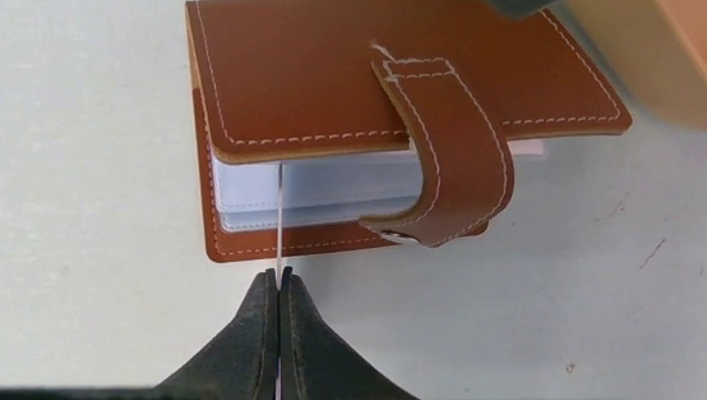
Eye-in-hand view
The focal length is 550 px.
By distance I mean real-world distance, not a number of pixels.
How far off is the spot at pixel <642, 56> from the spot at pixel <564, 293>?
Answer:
3.7 inches
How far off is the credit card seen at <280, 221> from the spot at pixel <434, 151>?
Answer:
2.8 inches
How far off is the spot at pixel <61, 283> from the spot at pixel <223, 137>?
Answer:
4.0 inches
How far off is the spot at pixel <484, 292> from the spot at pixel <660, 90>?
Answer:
3.6 inches
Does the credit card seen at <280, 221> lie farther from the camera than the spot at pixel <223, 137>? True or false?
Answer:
True
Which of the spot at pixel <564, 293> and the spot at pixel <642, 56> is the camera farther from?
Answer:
The spot at pixel <564, 293>
